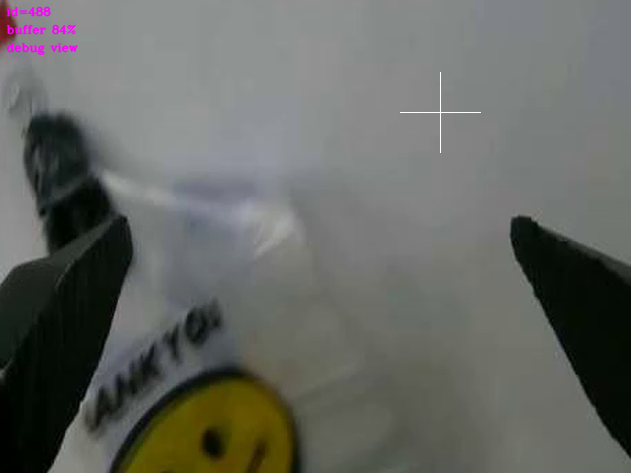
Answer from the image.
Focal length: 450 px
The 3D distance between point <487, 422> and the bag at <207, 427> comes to 19.2 centimeters.
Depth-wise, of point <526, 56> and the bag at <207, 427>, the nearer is point <526, 56>.
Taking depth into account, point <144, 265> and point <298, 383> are 12.7 centimeters apart.
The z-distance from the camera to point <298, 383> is 32.0 centimeters.
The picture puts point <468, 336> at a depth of 30.9 centimeters.
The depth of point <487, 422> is 32.2 centimeters.
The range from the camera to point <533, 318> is 29.9 centimeters.
